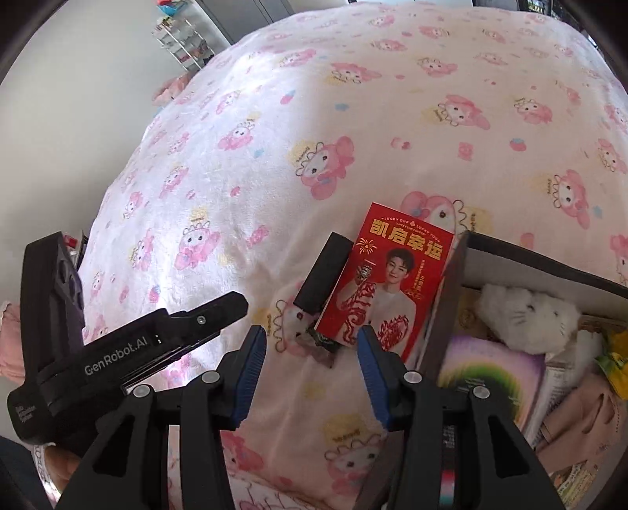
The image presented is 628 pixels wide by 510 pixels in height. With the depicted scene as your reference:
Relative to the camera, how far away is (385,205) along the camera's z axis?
0.238m

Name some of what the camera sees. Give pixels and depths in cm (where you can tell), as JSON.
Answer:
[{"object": "fleecy pink blanket", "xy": [353, 117], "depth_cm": 28.0}, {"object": "white wire rack", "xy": [179, 37]}]

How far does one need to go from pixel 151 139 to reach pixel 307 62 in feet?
2.032

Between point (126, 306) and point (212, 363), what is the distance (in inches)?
9.49

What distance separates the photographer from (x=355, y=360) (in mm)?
205

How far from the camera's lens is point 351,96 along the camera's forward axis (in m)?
0.293

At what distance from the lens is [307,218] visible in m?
0.268

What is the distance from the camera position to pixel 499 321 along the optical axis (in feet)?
0.429

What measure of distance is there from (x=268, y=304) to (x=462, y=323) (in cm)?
19.0

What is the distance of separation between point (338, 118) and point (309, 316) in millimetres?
261

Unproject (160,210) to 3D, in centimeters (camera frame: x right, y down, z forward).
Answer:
(-29.3, -11.1, 39.5)

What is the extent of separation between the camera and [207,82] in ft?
2.081

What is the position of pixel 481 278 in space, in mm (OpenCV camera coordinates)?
(121, 8, 143)

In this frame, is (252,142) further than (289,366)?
Yes

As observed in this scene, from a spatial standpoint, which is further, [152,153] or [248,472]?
[152,153]

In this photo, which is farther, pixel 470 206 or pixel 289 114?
pixel 289 114

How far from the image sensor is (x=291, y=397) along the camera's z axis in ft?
0.703

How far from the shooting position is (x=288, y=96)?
13.43 inches
